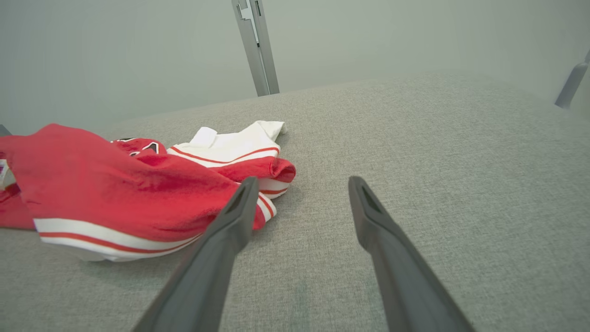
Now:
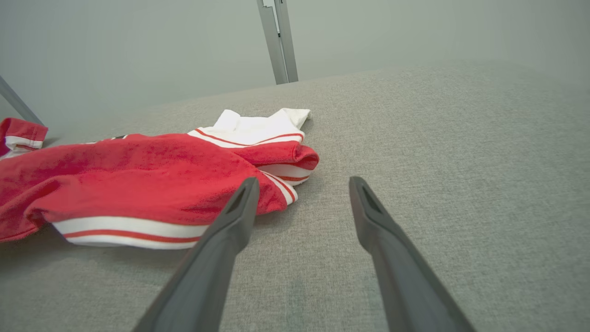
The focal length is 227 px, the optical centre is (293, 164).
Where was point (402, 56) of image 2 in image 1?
[379, 67]
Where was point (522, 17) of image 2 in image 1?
[491, 28]
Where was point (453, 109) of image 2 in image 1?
[422, 121]
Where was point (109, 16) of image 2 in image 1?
[83, 28]
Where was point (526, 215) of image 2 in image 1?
[488, 228]
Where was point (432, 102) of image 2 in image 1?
[402, 115]
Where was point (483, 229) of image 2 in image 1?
[446, 244]
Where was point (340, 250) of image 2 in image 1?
[307, 271]
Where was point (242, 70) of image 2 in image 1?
[222, 81]
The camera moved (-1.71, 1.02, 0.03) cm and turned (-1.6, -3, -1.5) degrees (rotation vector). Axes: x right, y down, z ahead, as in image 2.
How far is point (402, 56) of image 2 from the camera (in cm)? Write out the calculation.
Match in image 1: (379, 67)
Lens distortion: small
With the camera's turn undone = (379, 67) rotated by (1.6, 3, 1.5) degrees = (397, 60)
Disparity in x = 397 - 402 = -5 px, too small to triangulate
Depth by eye ≈ 62.7 cm
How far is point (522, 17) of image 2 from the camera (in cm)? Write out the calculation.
Match in image 1: (491, 28)
Lens distortion: too large to triangulate
Depth by eye ≈ 53.7 cm
